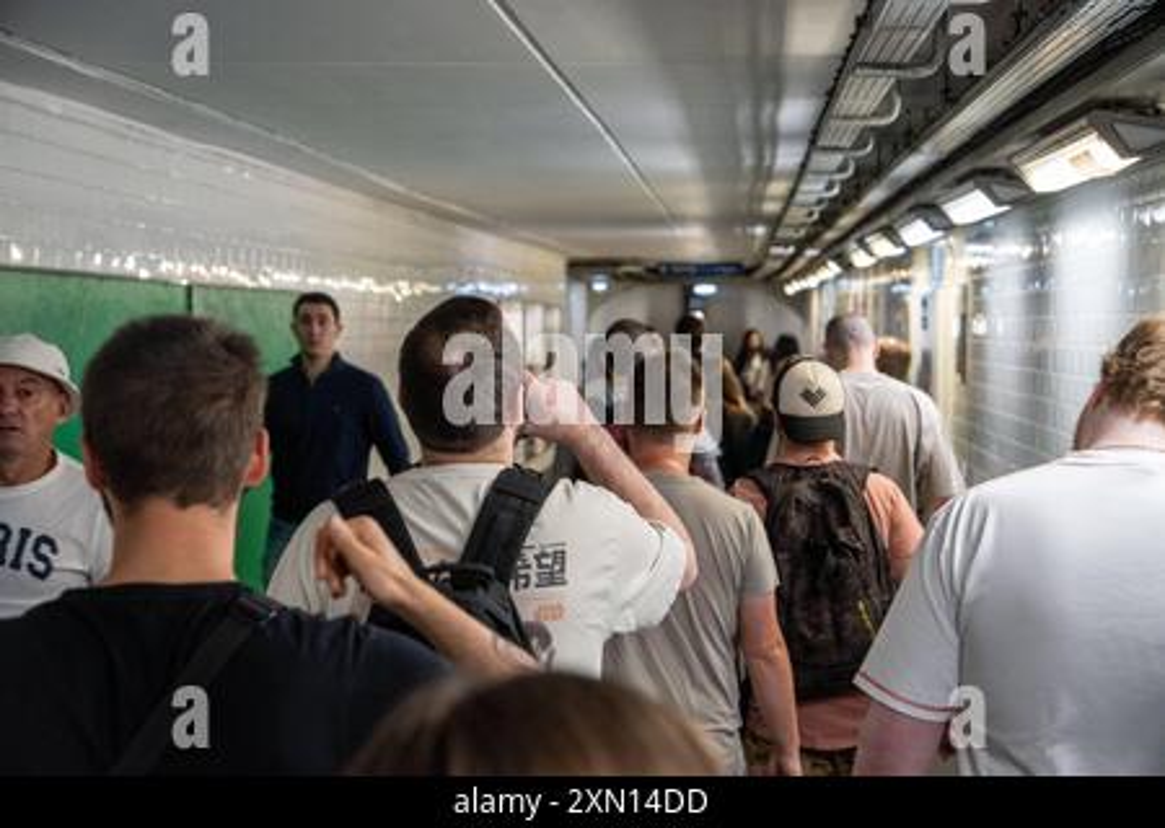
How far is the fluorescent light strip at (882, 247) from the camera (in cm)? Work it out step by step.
Opposite edges: (869, 235), (901, 255)
True size: about 27.9 cm
Apparent size = sqrt((901 - 869)^2 + (255 - 235)^2) = 38 px
Focal length: about 1360 px
Distance = focal length * true size / apparent size = 1360 * 27.9 / 38 = 998.5 cm
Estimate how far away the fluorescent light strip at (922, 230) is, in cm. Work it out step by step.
Opposite edges: (896, 231), (943, 231)
True size: about 28.0 cm
Apparent size = 943 - 896 = 47 px
Distance = focal length * true size / apparent size = 1360 * 28.0 / 47 = 810.2 cm
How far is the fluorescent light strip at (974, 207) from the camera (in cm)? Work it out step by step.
Opposite edges: (940, 204), (1008, 208)
True size: about 33.0 cm
Apparent size = sqrt((1008 - 940)^2 + (208 - 204)^2) = 68 px
Distance = focal length * true size / apparent size = 1360 * 33.0 / 68 = 660.0 cm
